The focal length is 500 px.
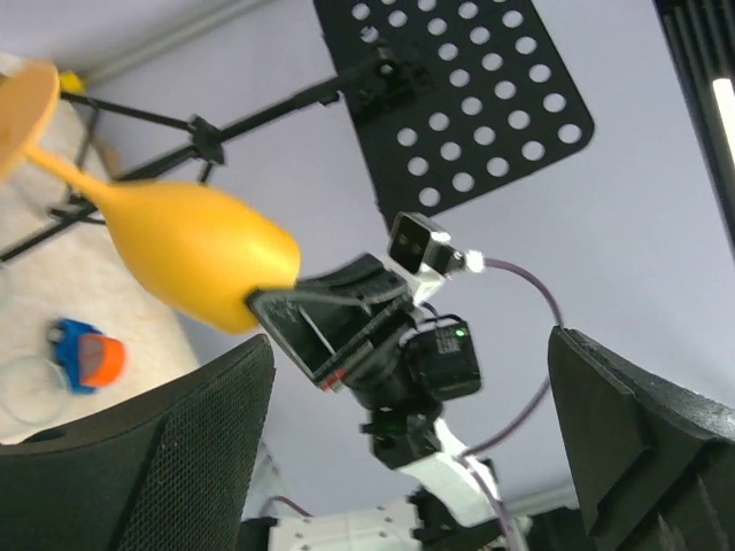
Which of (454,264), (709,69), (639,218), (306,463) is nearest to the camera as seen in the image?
(454,264)

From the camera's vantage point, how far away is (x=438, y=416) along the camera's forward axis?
0.467m

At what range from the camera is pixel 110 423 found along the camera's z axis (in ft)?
0.275

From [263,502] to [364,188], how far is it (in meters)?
0.607

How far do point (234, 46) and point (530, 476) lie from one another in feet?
3.121

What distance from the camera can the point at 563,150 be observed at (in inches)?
20.93

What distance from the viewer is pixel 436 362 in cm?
43.0

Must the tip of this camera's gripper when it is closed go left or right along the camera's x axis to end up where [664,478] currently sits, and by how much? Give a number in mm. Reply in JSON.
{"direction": "right", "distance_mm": 34}

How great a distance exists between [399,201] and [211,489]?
0.519 meters

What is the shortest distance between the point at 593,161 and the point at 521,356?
359 millimetres

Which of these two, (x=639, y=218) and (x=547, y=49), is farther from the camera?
(x=639, y=218)

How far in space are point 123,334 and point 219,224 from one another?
573 millimetres

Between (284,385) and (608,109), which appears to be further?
(284,385)

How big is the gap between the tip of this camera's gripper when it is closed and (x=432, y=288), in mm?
264

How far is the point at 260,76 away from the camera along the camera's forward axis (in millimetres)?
870

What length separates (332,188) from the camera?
890 mm

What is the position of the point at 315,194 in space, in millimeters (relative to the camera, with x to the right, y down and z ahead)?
(-90, -144, 896)

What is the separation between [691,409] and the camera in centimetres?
8.1

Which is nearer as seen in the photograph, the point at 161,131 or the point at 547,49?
the point at 547,49

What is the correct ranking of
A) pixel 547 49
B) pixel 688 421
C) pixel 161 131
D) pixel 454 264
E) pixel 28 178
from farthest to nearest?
1. pixel 161 131
2. pixel 28 178
3. pixel 547 49
4. pixel 454 264
5. pixel 688 421

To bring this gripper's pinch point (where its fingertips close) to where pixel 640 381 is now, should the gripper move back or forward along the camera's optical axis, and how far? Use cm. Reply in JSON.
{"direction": "back", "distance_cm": 5.2}

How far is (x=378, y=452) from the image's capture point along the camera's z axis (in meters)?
0.467

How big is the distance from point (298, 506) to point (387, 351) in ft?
2.495

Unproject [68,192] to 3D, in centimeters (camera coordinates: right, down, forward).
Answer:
(-44.6, -12.5, 78.7)

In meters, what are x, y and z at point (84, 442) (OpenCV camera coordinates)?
(-0.039, 0.023, 0.072)

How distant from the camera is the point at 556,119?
0.542 metres

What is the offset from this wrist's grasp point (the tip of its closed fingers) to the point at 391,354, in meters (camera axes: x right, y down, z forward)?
(0.006, 0.047, 0.269)
